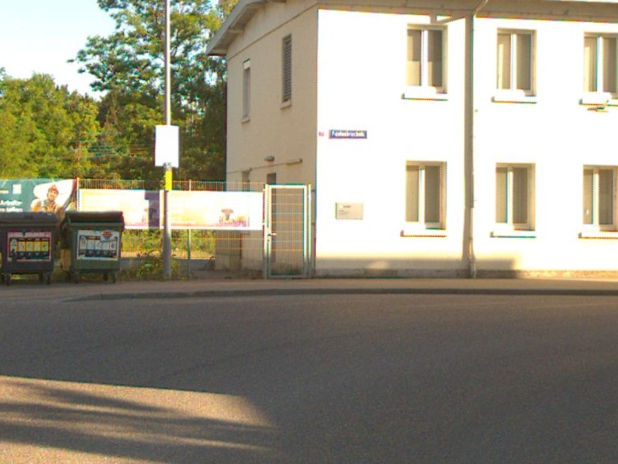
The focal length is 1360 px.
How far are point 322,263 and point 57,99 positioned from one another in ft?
113

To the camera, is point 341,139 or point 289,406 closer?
point 289,406

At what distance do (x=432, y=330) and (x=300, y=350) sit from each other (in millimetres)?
3724

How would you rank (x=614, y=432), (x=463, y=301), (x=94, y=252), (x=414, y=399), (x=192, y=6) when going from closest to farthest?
(x=614, y=432) < (x=414, y=399) < (x=463, y=301) < (x=94, y=252) < (x=192, y=6)

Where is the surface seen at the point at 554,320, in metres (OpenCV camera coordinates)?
(3.93, 1.35, 22.20)

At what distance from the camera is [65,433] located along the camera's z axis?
9458 mm

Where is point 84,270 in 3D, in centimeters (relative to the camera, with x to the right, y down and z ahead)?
(-467, 76, 2824)

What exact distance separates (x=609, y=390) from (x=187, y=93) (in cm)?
5434

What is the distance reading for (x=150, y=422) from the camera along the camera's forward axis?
10210mm

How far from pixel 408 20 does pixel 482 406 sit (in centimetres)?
2079

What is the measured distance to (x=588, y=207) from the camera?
3334 cm

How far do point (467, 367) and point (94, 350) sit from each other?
162 inches

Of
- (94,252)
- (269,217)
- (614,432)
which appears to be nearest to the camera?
(614,432)

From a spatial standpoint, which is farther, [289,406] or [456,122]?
[456,122]

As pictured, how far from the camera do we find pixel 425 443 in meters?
9.91

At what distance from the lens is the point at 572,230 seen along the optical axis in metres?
32.7

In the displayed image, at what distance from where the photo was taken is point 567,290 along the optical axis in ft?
96.7

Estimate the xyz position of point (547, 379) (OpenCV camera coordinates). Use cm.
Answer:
(245, 144, 1418)

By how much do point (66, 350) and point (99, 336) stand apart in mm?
1730

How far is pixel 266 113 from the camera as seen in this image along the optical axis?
36.5 m

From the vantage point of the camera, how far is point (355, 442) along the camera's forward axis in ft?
31.7

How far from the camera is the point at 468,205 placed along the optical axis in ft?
105

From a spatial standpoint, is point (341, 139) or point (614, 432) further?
point (341, 139)
